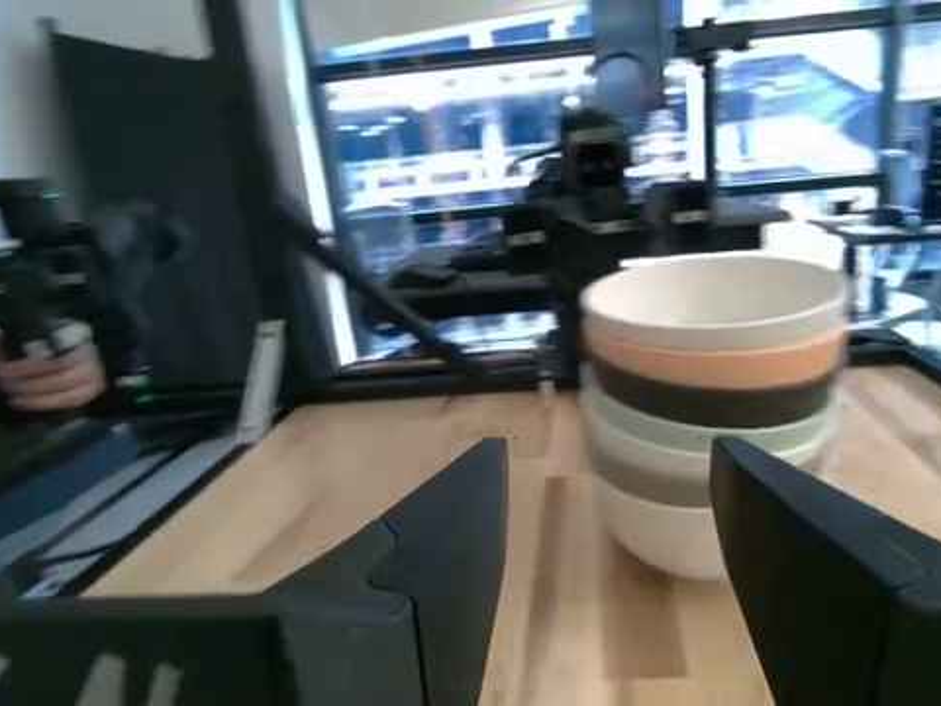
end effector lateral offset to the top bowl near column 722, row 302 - Right: 10.0 cm
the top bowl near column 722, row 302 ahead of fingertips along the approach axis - 31.6 cm
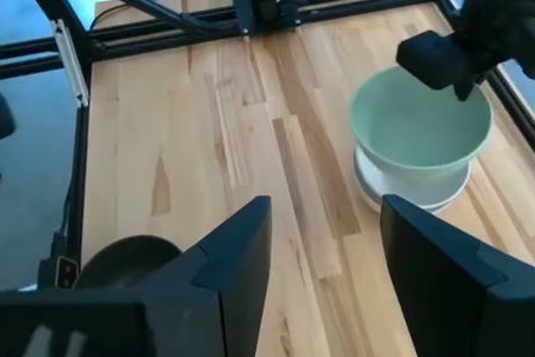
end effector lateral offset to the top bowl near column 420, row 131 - Right: 14.9 cm
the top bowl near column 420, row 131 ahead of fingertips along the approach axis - 36.8 cm
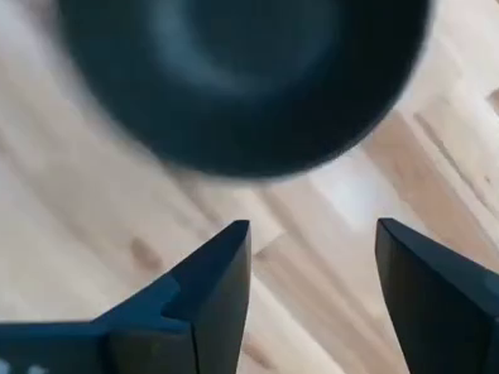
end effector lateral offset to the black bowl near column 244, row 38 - Left: 3.6 cm
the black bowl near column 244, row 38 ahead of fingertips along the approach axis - 21.2 cm
